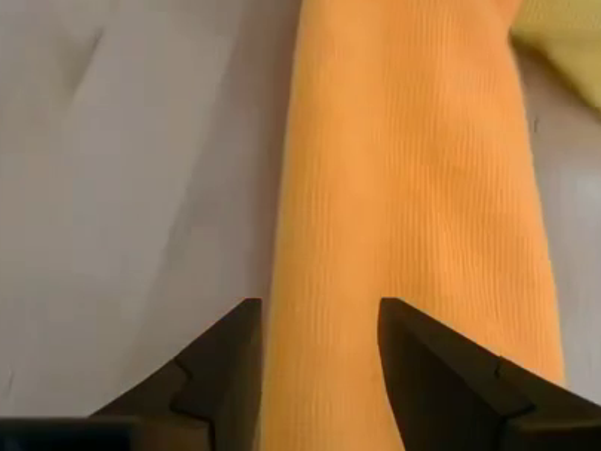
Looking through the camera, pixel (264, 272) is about 17cm away.
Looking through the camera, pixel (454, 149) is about 17cm away.
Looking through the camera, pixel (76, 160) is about 16cm away.
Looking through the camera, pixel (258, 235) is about 17cm away.
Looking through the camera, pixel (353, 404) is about 14cm away.
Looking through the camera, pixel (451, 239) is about 16cm away.
